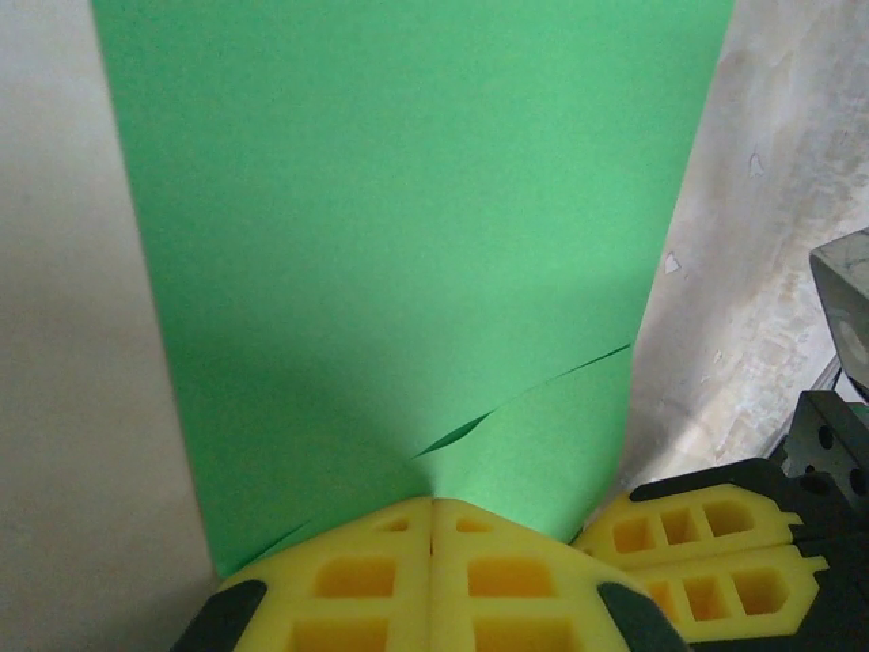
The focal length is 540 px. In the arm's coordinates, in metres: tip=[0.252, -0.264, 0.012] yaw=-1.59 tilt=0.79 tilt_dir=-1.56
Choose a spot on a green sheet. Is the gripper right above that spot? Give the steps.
Green sheet: at (405, 203)
Going straight down, the gripper lands at: (423, 520)
Gap right in the picture ≈ -0.004 m
Gap up in the picture ≈ 0.057 m
Picture right, in the arm's axes = (cos(yaw), sin(yaw)) = (cos(-1.59), sin(-1.59)) = (-0.019, -1.000)
Picture up, in the arm's axes = (-sin(yaw), cos(yaw)) = (1.000, -0.019)
Move = gap right · picture right + gap up · picture up = -0.004 · (-0.019, -1.000) + 0.057 · (1.000, -0.019) = (0.057, 0.003) m
New position = tip + move = (0.252, -0.264) + (0.057, 0.003) = (0.309, -0.261) m
Distance to move = √(0.057² + 0.003²) = 0.057 m
Lined up (within 0.02 m)? 0.057 ≥ 0.02, so no
